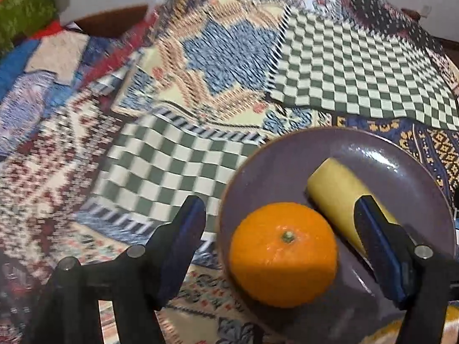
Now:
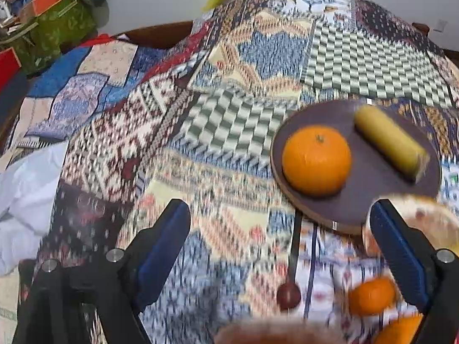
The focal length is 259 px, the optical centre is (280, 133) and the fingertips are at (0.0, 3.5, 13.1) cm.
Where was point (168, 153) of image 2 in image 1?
[77, 228]
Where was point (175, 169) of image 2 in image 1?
[88, 251]
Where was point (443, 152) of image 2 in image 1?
[455, 204]
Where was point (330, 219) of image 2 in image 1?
[301, 342]
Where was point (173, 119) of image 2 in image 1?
[91, 164]
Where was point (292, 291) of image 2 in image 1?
out of view
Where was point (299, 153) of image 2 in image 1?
[256, 259]
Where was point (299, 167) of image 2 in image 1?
[257, 278]
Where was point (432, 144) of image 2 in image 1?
[443, 194]
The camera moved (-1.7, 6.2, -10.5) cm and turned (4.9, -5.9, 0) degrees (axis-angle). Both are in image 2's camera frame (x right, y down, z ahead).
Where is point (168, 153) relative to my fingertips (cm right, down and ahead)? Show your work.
In image 1: (77, 228)
Lens distortion: too large to triangulate
Depth by eye ≈ 24.8 cm
Right of the camera ≈ -11.6 cm
Down from the camera ≈ 2.1 cm
Offset = (right, down, depth) − fingertips = (-11.6, 2.1, 24.8) − (0.0, 3.5, 13.1) = (-11.6, -1.4, 11.7) cm
If I closed now, would that point be between the fingertips? no
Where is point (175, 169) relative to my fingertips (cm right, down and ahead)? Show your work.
In image 1: (88, 251)
Lens distortion: too large to triangulate
Depth by eye ≈ 24.4 cm
Right of the camera ≈ -10.6 cm
Down from the camera ≈ 3.6 cm
Offset = (right, down, depth) − fingertips = (-10.6, 3.6, 24.4) − (0.0, 3.5, 13.1) = (-10.6, 0.1, 11.3) cm
If I closed now, would that point be between the fingertips? no
